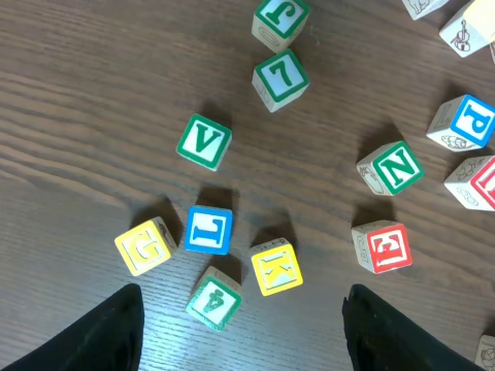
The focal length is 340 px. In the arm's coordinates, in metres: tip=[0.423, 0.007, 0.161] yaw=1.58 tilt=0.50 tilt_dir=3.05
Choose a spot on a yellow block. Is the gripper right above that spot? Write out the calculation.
Yellow block: at (274, 262)
Spot straight below the gripper: (229, 242)
Error right in the picture ≈ 0.032 m
Error up in the picture ≈ -0.014 m
Picture right, in the arm's axes = (cos(yaw), sin(yaw)) = (cos(1.58), sin(1.58)) = (-0.009, 1.000)
Picture up, in the arm's axes = (-sin(yaw), cos(yaw)) = (-1.000, -0.009)
Move = error right · picture right + error up · picture up = 0.032 · (-0.009, 1.000) + (-0.014) · (-1.000, -0.009) = (0.014, 0.032) m
Target = tip + move = (0.423, 0.007) + (0.014, 0.032) = (0.437, 0.039) m
Length of the move = √(0.014² + 0.032²) = 0.035 m
Lined up (within 0.02 m)? 0.035 ≥ 0.02, so no
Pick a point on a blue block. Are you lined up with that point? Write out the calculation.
Blue block: at (210, 221)
Spot straight below the gripper: (229, 242)
Error right in the picture ≈ -0.013 m
Error up in the picture ≈ 0.015 m
Picture right, in the arm's axes = (cos(yaw), sin(yaw)) = (cos(1.58), sin(1.58)) = (-0.009, 1.000)
Picture up, in the arm's axes = (-sin(yaw), cos(yaw)) = (-1.000, -0.009)
Move = error right · picture right + error up · picture up = -0.013 · (-0.009, 1.000) + 0.015 · (-1.000, -0.009) = (-0.015, -0.013) m
Target = tip + move = (0.423, 0.007) + (-0.015, -0.013) = (0.408, -0.006) m
Length of the move = √((-0.015)² + (-0.013)²) = 0.01985 m
Lined up (within 0.02 m)? 0.01985 < 0.02, so yes
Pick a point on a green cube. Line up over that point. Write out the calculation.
Green cube: at (205, 139)
Spot straight below the gripper: (229, 242)
Error right in the picture ≈ -0.016 m
Error up in the picture ≈ 0.071 m
Picture right, in the arm's axes = (cos(yaw), sin(yaw)) = (cos(1.58), sin(1.58)) = (-0.009, 1.000)
Picture up, in the arm's axes = (-sin(yaw), cos(yaw)) = (-1.000, -0.009)
Move = error right · picture right + error up · picture up = -0.016 · (-0.009, 1.000) + 0.071 · (-1.000, -0.009) = (-0.071, -0.017) m
Target = tip + move = (0.423, 0.007) + (-0.071, -0.017) = (0.352, -0.010) m
Length of the move = √((-0.071)² + (-0.017)²) = 0.073 m
Lined up already (within 0.02 m)? 0.073 ≥ 0.02, so no
